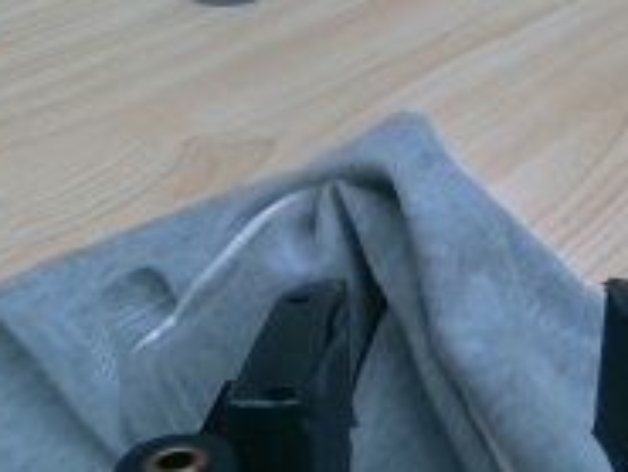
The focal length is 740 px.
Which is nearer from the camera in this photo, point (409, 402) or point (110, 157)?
point (409, 402)

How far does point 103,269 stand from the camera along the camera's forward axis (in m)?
0.207

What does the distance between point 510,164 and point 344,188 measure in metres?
0.120

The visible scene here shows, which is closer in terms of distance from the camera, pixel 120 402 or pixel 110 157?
pixel 120 402

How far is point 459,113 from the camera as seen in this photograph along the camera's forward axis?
0.874 feet

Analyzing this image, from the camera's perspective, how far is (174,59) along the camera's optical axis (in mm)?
278

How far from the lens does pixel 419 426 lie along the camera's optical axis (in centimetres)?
14.9

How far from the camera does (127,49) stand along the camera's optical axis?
0.922ft

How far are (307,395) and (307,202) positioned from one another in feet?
0.275

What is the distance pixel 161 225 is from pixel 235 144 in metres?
0.046

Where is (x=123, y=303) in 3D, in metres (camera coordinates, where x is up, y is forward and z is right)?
(-0.018, 0.199, -0.049)

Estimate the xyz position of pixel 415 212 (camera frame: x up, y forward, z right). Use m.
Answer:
(0.004, 0.137, 0.019)

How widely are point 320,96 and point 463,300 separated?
0.522 feet

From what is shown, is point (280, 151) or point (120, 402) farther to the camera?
point (280, 151)

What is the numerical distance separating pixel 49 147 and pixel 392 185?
0.477 feet

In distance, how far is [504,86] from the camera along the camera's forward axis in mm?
277

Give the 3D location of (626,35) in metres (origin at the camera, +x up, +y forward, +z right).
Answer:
(0.083, 0.300, 0.130)

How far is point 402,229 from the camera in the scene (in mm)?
141

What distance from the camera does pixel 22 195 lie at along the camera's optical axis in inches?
9.31

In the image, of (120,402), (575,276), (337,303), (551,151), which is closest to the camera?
(337,303)

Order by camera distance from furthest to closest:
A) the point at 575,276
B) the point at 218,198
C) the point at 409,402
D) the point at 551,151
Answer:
the point at 551,151, the point at 218,198, the point at 575,276, the point at 409,402

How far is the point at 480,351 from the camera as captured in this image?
0.114 meters
